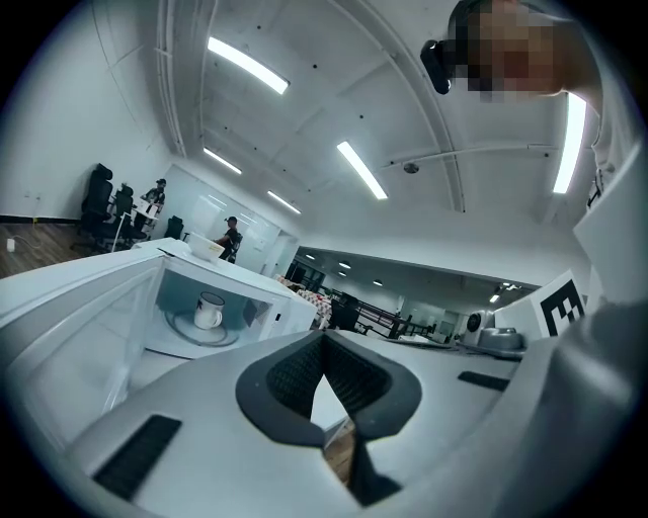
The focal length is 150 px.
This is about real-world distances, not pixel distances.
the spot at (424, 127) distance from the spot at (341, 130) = 146 centimetres
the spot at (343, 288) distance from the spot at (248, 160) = 568 centimetres
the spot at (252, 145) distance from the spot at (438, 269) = 555 centimetres
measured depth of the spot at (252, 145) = 359 centimetres
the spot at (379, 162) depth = 272 centimetres
